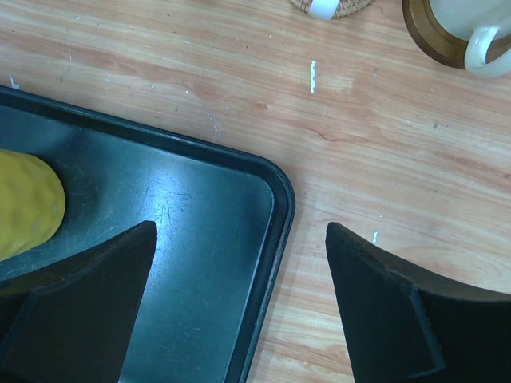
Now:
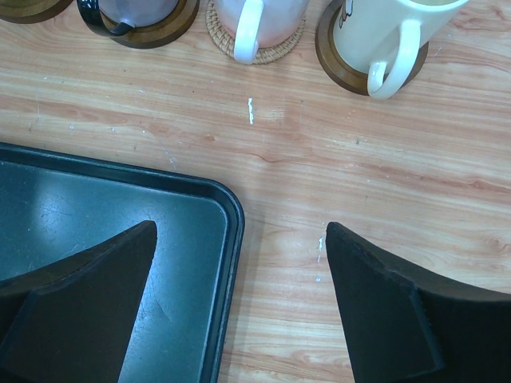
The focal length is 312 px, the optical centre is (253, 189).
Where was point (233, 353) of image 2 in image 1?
[266, 339]
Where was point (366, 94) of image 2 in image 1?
[461, 67]
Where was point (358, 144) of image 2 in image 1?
[435, 127]
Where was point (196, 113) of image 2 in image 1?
[249, 74]
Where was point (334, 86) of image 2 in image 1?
[418, 53]
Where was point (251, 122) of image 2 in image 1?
[312, 91]
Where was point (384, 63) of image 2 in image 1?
[495, 29]
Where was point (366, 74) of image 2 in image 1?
[464, 41]
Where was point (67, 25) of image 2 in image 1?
out of view
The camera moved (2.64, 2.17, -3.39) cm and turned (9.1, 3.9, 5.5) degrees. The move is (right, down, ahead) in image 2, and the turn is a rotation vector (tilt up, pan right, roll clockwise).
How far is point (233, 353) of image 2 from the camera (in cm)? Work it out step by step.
Same point in image 1: (266, 339)
Lens distortion: small
Without the rotation = (266, 339) rotated by (-9.1, -3.9, -5.5) degrees = (263, 404)
Parallax in y = 404 - 353 = 51 px
Pixels from centre = 404 - 189 = 215 px
Depth = (focal length * move down - pixels from centre * move ahead) / parallax = (312 * 2.17 - 215 * (-3.39)) / 51 = (677.04 - (-728.85)) / 51 = 1405.89 / 51 = 27.6 cm
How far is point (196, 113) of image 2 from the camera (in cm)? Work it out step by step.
Same point in image 1: (249, 74)
Lens distortion: small
Without the rotation = (249, 74) rotated by (-9.1, -3.9, -5.5) degrees = (220, 129)
Parallax in x = 220 - 196 = 24 px
Pixels from centre = 220 - 253 = -33 px
Depth = (focal length * move right - pixels from centre * move ahead) / parallax = (312 * 2.64 - (-33) * (-3.39)) / 24 = (823.68 - 111.87) / 24 = 711.81 / 24 = 29.7 cm
